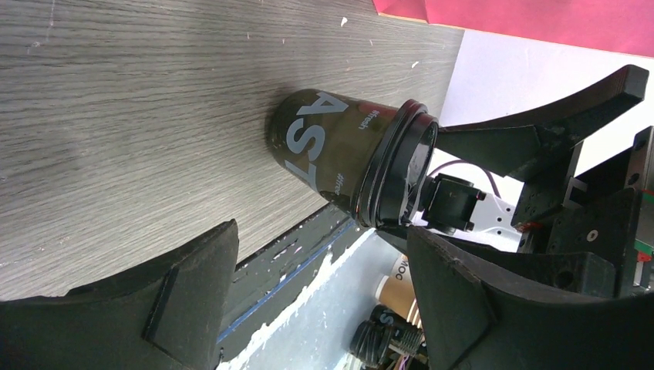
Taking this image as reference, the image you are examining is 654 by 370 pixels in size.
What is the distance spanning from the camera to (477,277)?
0.082 m

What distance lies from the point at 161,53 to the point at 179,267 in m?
0.118

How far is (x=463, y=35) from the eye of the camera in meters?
0.708

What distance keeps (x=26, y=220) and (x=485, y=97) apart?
799mm

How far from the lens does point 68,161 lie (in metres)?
0.141

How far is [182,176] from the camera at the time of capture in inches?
7.75

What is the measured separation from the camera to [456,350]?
91mm

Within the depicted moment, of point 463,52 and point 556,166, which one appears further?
point 463,52

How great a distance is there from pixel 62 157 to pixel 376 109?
162 millimetres

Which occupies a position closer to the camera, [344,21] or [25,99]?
[25,99]

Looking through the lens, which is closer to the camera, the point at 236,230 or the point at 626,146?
the point at 236,230

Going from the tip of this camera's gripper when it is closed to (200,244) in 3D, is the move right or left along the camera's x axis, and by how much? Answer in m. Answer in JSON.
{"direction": "left", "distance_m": 0.039}

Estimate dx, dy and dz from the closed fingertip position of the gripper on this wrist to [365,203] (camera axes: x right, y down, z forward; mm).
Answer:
(26, -8, 49)

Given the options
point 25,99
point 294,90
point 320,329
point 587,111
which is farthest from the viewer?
point 320,329

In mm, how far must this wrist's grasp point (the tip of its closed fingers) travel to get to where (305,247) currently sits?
235

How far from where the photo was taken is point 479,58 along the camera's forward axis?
2.348 ft

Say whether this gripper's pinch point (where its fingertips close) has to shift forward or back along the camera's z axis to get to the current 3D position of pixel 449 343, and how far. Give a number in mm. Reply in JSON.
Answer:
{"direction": "back", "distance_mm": 53}

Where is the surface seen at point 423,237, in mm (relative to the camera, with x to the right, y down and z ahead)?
(35, 18, 121)

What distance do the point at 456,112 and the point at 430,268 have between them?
0.751 meters

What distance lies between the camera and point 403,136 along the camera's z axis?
188 millimetres

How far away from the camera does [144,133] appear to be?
0.167 metres

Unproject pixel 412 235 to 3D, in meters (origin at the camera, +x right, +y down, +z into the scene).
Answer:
(0.035, 0.020, 0.135)

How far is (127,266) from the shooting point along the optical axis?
0.607ft

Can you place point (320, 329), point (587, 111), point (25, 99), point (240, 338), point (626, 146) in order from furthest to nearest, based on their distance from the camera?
1. point (626, 146)
2. point (320, 329)
3. point (240, 338)
4. point (587, 111)
5. point (25, 99)

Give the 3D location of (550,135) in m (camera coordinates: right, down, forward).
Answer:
(0.131, -0.030, 0.194)

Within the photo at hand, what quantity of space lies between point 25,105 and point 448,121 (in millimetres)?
800

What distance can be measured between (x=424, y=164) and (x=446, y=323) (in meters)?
0.141
